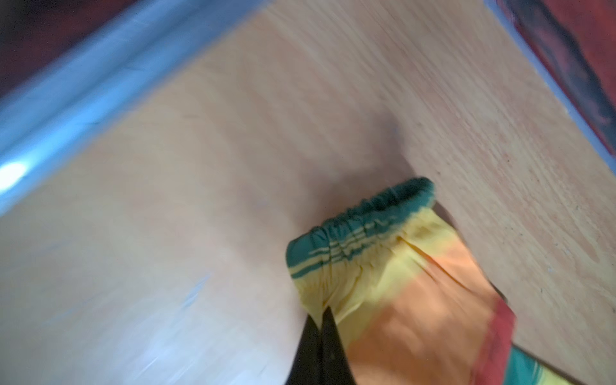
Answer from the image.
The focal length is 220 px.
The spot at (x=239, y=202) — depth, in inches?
roughly 5.2 in
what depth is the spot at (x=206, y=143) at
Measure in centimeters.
roughly 13.2 cm
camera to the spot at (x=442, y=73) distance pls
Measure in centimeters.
roughly 17.1 cm
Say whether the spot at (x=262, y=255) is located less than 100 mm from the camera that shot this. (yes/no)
no
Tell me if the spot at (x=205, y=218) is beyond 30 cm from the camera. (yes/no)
no
